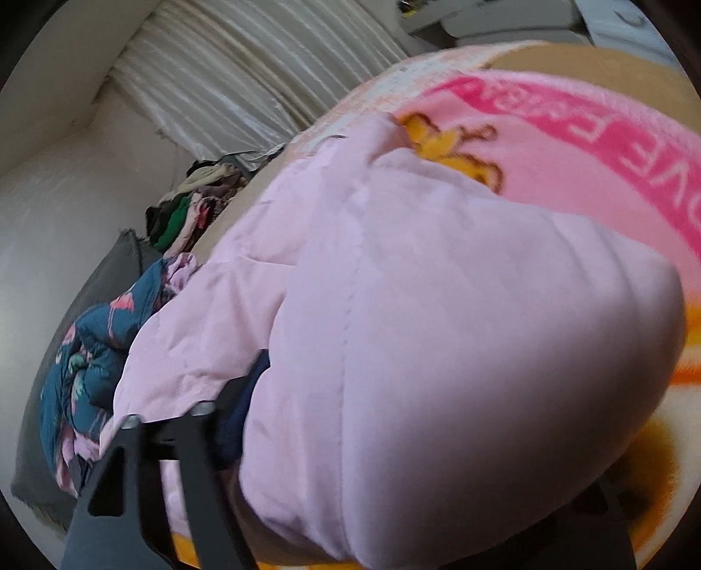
Prompt: closest to cam between the point at (395, 102) and the point at (185, 269)?
[A] the point at (395, 102)
[B] the point at (185, 269)
Response: [A] the point at (395, 102)

Prompt: Looking at this photo, what's the depth of the point at (196, 192)?
[A] 1.79 m
[B] 0.75 m
[C] 1.16 m
Response: [A] 1.79 m

Prompt: Give the depth of the point at (236, 169) relative to the camera.
[A] 3.56 m
[B] 2.08 m
Response: [B] 2.08 m

Prompt: Looking at this photo, what's the depth of the point at (312, 144)?
[A] 1.35 m
[B] 0.81 m
Response: [B] 0.81 m

